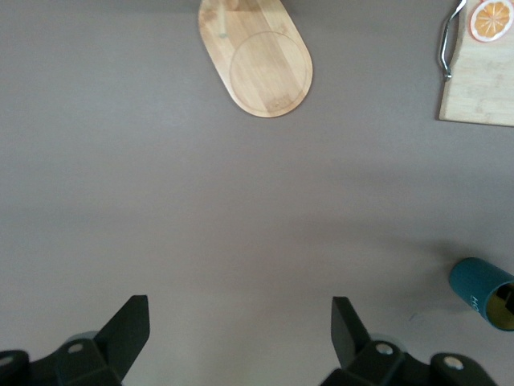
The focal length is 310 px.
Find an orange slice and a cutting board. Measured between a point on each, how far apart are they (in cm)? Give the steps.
Orange slice: pixel (493, 15), depth ≈ 45.2 cm
Cutting board: pixel (258, 51), depth ≈ 48.2 cm
Offset across the image ≈ 34.5 cm
Depth offset = 48.2 − 45.2 = 3.0 cm
Distance = √(offset across the image² + depth offset²) = √(34.5² + 3.0²) = 34.6 cm
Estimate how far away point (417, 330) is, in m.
0.57
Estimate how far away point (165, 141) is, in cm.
52.0
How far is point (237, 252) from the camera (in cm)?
55.4
